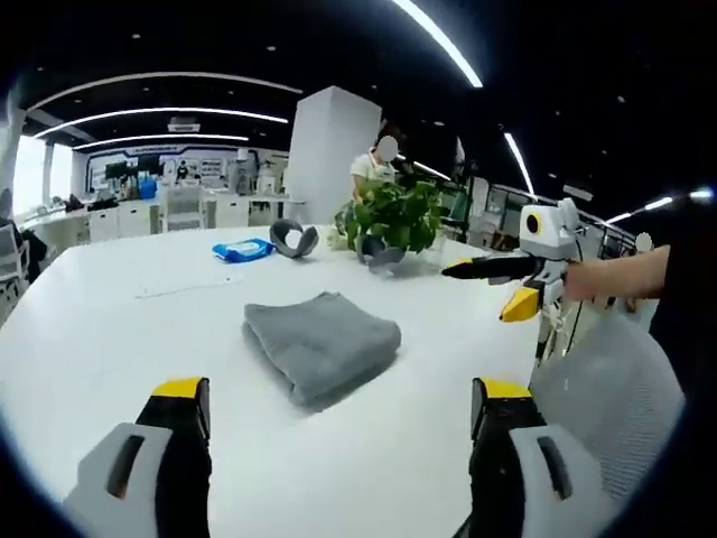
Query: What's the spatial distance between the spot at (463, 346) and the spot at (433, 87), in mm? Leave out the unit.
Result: 3563
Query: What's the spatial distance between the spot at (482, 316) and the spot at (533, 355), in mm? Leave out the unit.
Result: 175
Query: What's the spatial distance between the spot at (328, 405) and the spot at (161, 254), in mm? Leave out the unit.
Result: 669
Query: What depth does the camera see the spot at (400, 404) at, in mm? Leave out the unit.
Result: 248
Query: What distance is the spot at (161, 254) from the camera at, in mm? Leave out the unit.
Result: 558
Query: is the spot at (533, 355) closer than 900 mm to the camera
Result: Yes
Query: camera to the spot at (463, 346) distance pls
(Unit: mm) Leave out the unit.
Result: 380
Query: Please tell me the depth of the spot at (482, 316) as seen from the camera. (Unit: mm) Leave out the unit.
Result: 510
